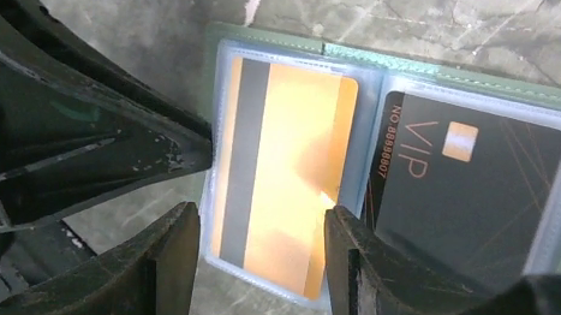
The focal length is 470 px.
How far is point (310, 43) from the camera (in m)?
0.18
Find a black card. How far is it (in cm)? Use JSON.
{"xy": [460, 177], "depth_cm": 14.9}
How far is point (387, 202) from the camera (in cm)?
16.3
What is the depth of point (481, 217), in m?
0.15
